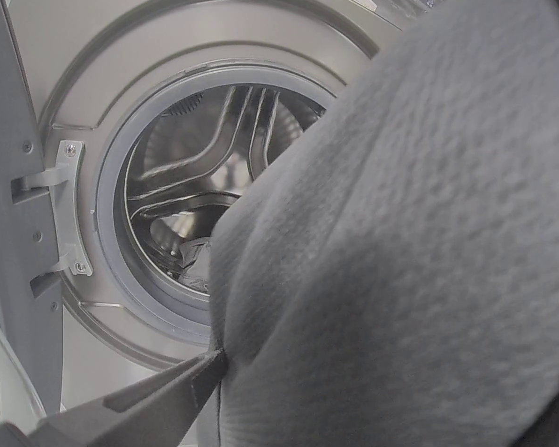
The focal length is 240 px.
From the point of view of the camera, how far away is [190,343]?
0.289 metres

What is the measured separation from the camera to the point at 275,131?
0.496m

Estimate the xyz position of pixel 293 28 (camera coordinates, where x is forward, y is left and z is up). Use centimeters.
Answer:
(19.4, -0.5, 18.2)

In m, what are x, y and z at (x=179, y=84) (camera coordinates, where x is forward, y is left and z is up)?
(0.188, 0.088, 0.115)

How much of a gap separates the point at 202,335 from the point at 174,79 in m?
0.278

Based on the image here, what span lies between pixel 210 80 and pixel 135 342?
0.975ft

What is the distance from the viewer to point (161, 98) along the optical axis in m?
0.189

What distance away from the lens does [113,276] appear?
0.767ft

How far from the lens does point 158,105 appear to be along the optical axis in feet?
0.627

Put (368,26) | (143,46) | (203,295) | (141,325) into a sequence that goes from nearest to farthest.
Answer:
(143,46), (368,26), (141,325), (203,295)

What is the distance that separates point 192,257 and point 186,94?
11.86 inches

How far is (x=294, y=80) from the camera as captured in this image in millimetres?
211

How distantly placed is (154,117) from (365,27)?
21.7 cm

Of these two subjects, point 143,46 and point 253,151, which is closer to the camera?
point 143,46

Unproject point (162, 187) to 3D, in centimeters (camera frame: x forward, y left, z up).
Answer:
(48.9, 24.1, 7.3)

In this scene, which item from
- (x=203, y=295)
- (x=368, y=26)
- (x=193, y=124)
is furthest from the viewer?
(x=193, y=124)

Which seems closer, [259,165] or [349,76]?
[349,76]

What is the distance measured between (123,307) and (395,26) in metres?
0.428

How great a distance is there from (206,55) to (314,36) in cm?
10.2

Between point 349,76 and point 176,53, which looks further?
point 349,76

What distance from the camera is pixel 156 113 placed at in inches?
7.58

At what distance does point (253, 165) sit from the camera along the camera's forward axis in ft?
1.664

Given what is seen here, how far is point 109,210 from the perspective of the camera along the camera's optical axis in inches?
8.28
